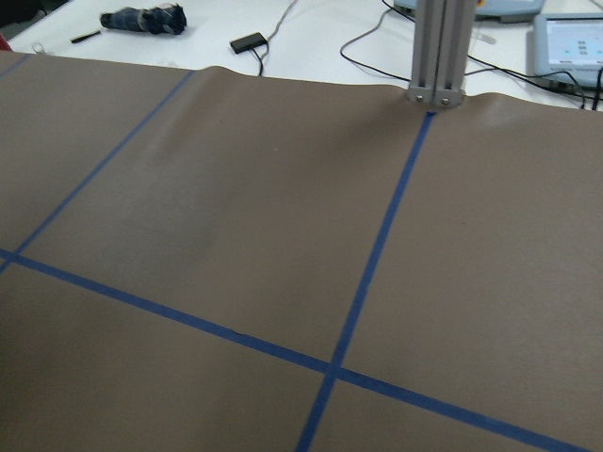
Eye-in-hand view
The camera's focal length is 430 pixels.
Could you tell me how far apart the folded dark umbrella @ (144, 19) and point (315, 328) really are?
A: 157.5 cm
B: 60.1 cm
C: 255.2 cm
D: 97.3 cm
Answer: D
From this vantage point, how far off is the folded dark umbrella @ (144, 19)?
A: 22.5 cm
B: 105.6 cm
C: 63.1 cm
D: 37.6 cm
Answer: B
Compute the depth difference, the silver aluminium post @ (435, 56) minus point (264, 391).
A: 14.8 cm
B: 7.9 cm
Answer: A
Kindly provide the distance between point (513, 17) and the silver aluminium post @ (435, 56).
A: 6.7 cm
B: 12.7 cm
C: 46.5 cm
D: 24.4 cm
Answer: C
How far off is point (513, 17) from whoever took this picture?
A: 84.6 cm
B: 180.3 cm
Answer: A
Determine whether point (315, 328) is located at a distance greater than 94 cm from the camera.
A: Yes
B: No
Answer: B
